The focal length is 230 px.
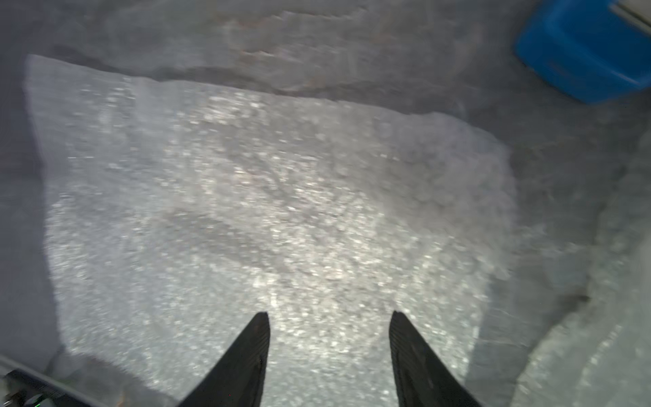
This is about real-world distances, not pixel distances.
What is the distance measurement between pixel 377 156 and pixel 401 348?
0.10 meters

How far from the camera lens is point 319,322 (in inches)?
7.24

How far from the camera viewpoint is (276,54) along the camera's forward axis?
15.8 cm

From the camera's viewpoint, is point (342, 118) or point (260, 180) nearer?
point (342, 118)

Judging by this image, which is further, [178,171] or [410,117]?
[178,171]

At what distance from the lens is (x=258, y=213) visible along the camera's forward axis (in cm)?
18.3

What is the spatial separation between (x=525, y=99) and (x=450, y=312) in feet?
0.42

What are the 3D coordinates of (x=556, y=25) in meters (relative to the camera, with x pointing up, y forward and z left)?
(0.069, 0.098, -0.099)

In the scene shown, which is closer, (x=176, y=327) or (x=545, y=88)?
(x=545, y=88)

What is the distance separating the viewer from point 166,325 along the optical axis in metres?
0.23

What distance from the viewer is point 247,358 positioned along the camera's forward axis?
0.237 ft

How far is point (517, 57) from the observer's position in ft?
0.40

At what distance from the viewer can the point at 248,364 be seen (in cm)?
7.4

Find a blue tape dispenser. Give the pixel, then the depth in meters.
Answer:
(580, 53), 0.097 meters

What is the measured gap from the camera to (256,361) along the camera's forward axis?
0.08m

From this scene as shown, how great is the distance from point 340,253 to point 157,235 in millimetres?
179

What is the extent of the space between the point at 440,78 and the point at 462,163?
4.8 centimetres

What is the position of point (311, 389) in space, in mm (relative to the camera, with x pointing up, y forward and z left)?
(-154, 197, 13)
